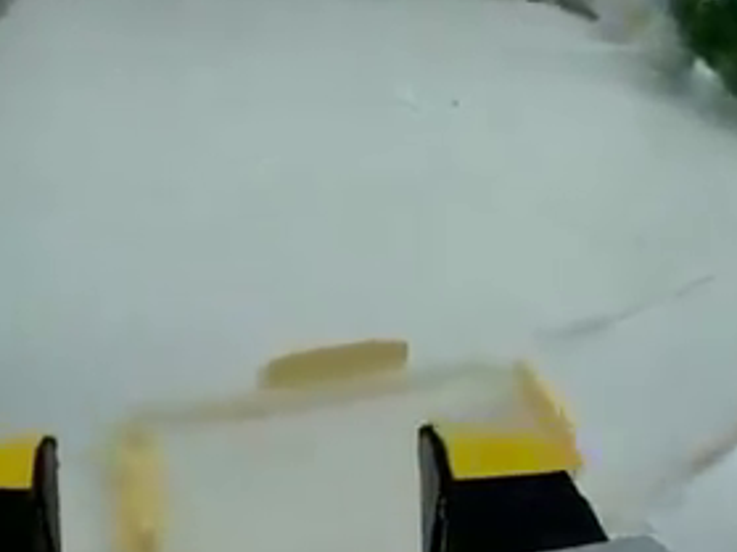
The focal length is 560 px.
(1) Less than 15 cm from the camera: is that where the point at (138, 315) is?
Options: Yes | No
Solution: No
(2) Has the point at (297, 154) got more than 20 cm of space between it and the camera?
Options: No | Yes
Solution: Yes
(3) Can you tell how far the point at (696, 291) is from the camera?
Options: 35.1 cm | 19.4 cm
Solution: 35.1 cm
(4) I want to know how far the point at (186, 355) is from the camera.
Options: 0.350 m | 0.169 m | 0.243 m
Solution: 0.243 m
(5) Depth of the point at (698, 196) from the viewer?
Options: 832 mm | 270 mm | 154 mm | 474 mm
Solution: 474 mm
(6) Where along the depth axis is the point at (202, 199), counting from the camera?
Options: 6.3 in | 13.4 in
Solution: 13.4 in
